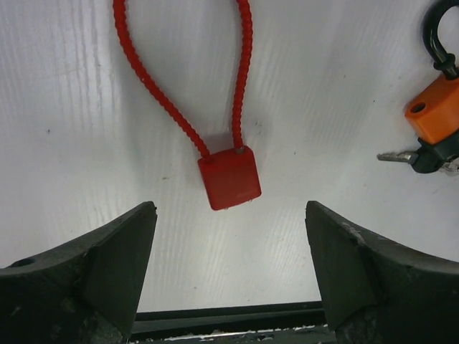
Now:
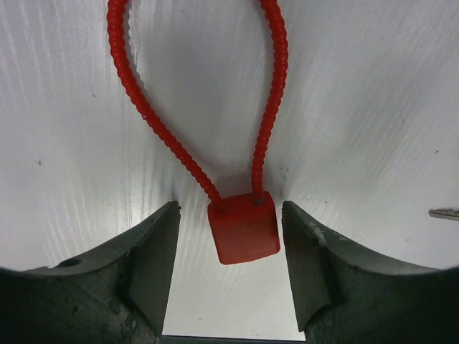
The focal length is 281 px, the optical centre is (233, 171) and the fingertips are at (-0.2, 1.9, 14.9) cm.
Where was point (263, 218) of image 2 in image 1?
[245, 166]
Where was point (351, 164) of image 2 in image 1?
[309, 117]
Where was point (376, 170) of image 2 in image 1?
[330, 121]
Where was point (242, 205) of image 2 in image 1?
[227, 155]
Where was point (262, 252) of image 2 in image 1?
[247, 196]
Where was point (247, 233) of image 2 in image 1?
[233, 178]
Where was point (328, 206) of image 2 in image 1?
[296, 157]
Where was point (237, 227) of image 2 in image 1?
[225, 173]
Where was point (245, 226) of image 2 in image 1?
[232, 172]
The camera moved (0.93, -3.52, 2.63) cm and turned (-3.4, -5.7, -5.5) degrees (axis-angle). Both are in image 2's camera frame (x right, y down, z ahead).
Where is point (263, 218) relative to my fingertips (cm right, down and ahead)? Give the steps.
Match in image 1: (245, 166)
Lens distortion: small
With the camera's turn undone = (245, 166) rotated by (3.4, 5.7, 5.5) degrees = (274, 152)
Shift in y = 152 - 218 = -66 px
Pixels from centre = 152 - 171 = -19 px
Depth = (focal length × move down - pixels from centre × move ahead) / shift = (281 × (-3.52) - (-19) × 2.63) / (-66) = (-989.12 - (-49.97)) / (-66) = -939.15 / (-66) = 14.2 cm
Right of the camera = (x - centre x) × depth / focal length = (263 - 233) × 14.2 / 281 = 1.5 cm
Down from the camera = (y - centre y) × depth / focal length = (218 - 171) × 14.2 / 281 = 2.4 cm
From the fingertips = (right, down, depth) - fingertips = (1.5, 2.4, 14.2) - (-0.2, 1.9, 14.9) = (1.7, 0.5, -0.7) cm
If I closed now, would that point be between the fingertips? yes
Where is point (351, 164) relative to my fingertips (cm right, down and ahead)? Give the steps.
Match in image 1: (309, 117)
Lens distortion: small
With the camera's turn undone = (309, 117) rotated by (3.4, 5.7, 5.5) degrees = (347, 107)
Shift in y = 107 - 164 = -57 px
Pixels from centre = 107 - 171 = -64 px
Depth = (focal length × move down - pixels from centre × move ahead) / shift = (281 × (-3.52) - (-64) × 2.63) / (-57) = (-989.12 - (-168.32)) / (-57) = -820.8 / (-57) = 14.4 cm
Right of the camera = (x - centre x) × depth / focal length = (351 - 233) × 14.4 / 281 = 6.0 cm
Down from the camera = (y - centre y) × depth / focal length = (164 - 171) × 14.4 / 281 = -0.4 cm
From the fingertips = (right, down, depth) - fingertips = (6.0, -0.4, 14.4) - (-0.2, 1.9, 14.9) = (6.2, -2.3, -0.5) cm
If I closed now, would that point be between the fingertips? no
